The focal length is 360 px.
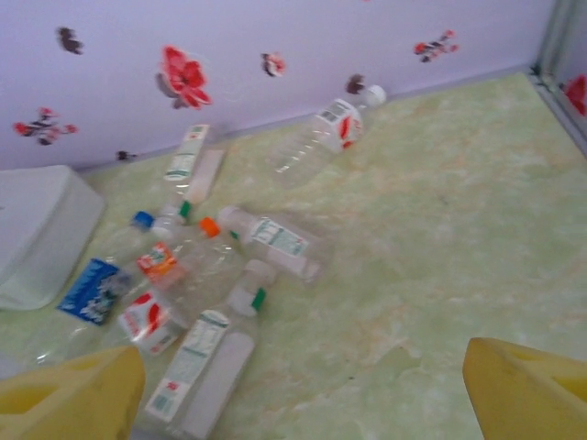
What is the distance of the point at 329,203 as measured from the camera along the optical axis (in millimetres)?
517

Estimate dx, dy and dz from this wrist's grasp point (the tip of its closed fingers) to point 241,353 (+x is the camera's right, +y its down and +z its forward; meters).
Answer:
(-0.062, 0.110, 0.301)

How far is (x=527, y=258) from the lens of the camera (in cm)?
40.1

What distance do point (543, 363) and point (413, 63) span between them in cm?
61.4

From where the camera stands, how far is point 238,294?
42.0 cm

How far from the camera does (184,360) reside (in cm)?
36.8

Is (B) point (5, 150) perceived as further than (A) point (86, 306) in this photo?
Yes

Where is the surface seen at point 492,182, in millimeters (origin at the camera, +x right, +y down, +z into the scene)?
(259, -50, 469)

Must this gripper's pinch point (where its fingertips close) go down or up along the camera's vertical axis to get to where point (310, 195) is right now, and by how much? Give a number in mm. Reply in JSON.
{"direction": "up", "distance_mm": 74}

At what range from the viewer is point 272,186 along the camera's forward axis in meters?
0.564

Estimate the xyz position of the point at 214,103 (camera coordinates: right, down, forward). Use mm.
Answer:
(-148, -213, 644)

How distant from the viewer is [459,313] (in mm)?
386

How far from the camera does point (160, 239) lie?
529mm

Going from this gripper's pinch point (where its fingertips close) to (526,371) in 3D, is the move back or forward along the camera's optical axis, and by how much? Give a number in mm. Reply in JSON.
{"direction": "back", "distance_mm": 22}

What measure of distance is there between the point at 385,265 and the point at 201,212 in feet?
0.986

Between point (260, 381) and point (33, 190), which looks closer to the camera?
point (260, 381)

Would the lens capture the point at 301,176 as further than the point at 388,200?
Yes

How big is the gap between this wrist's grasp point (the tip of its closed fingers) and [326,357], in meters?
0.326

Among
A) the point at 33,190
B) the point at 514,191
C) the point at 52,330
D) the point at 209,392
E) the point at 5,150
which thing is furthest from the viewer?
the point at 5,150

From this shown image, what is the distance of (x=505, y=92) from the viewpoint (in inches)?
21.84

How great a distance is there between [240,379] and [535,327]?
31.8cm

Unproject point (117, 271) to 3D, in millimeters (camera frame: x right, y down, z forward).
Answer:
(-245, 70, 488)

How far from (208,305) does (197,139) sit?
274mm

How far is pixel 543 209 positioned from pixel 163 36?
586 mm

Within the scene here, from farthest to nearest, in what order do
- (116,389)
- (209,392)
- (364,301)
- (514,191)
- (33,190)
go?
(33,190) > (514,191) > (364,301) > (209,392) > (116,389)

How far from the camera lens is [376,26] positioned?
546mm

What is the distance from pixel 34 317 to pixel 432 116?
687 millimetres
